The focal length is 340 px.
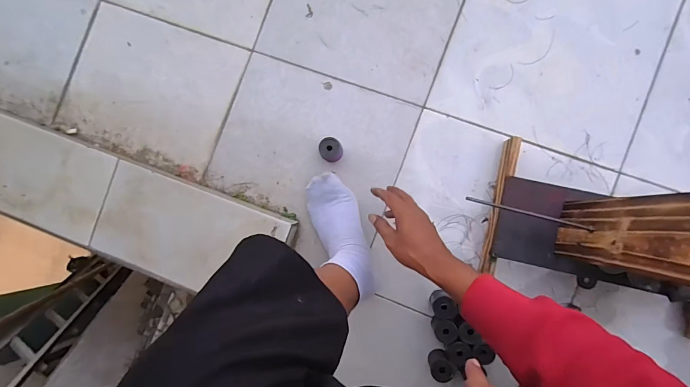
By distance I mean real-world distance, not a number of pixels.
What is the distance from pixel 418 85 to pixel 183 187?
532mm

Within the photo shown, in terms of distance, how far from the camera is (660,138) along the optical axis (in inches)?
25.69

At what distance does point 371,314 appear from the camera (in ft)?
2.265

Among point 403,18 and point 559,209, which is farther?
point 403,18

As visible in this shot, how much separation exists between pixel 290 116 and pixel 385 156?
0.729ft

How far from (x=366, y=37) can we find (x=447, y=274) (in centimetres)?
53.2

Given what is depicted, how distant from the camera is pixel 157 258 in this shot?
2.338 feet

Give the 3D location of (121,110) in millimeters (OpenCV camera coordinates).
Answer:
(-512, -191, 786)

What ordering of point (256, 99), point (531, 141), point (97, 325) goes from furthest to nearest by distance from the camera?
point (97, 325), point (256, 99), point (531, 141)

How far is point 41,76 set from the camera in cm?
80.5

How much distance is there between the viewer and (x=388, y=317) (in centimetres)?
69.7

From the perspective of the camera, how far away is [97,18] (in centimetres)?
79.7

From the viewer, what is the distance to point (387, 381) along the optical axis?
2.204 feet

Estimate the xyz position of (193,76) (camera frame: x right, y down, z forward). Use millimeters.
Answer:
(-340, -263, 770)

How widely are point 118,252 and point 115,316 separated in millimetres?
1317

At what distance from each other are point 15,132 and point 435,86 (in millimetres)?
903

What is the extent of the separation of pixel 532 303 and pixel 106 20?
39.84 inches

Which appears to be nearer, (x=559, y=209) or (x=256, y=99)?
(x=559, y=209)

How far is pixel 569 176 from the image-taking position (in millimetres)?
668

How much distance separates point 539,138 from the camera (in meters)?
0.686

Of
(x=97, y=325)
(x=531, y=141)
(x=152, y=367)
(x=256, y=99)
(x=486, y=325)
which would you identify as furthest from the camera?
(x=97, y=325)

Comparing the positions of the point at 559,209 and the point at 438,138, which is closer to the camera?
the point at 559,209

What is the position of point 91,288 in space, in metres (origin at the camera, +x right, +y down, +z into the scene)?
(-1.593, 0.596, 2.164)
